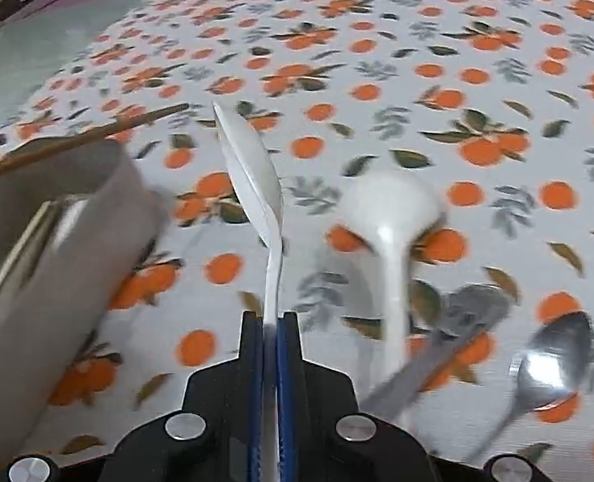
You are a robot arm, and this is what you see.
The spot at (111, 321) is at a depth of 256 mm.
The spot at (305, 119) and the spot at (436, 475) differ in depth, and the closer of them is the spot at (436, 475).
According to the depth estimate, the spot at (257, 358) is 103 mm from the camera.
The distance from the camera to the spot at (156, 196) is 319 mm.
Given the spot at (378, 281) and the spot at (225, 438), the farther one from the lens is the spot at (378, 281).
